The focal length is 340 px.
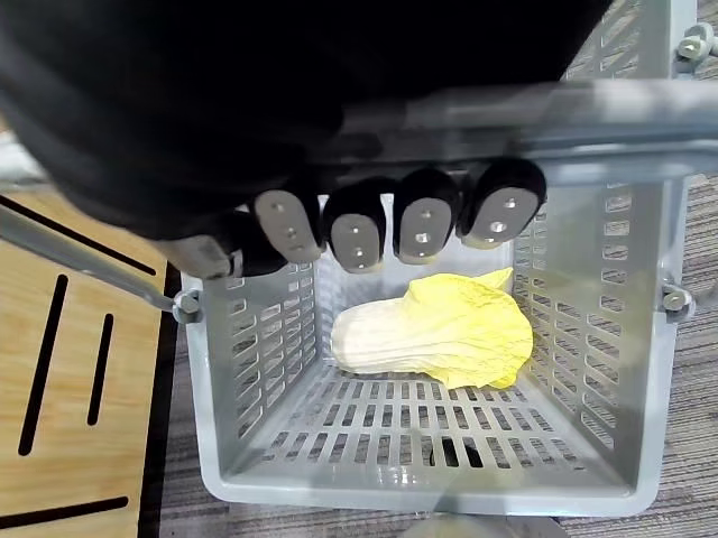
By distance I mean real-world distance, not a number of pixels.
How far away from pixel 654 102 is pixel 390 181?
0.051 meters

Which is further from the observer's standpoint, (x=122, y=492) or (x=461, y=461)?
(x=122, y=492)

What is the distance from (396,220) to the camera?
8.4 cm

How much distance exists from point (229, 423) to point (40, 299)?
42.3 cm

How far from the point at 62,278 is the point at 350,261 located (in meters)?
0.584

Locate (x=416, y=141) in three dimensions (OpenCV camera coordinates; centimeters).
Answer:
(1.3, -2.8, 6.9)

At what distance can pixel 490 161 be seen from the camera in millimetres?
74

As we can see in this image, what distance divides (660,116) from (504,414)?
24.3cm

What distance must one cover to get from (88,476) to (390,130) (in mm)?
616

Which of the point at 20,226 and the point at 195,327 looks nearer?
the point at 20,226

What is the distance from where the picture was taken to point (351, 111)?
6.5 cm

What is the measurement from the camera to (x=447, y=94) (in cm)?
6.3

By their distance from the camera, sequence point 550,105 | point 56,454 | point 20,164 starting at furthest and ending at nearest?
point 56,454 > point 20,164 > point 550,105

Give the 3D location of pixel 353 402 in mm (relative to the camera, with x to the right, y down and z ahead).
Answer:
(3, 103, 288)

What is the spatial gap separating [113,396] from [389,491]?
1.691 ft

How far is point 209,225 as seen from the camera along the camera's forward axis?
80mm

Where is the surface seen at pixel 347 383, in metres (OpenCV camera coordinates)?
(-0.003, 0.095, 0.316)

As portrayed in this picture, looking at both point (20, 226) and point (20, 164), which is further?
point (20, 226)

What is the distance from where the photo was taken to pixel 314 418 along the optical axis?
0.276 metres

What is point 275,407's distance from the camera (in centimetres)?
27.7

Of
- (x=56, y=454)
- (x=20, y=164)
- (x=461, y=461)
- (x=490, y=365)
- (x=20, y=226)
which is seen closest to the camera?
(x=20, y=164)

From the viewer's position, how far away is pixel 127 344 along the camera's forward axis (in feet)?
1.873

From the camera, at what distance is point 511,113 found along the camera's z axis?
0.063m
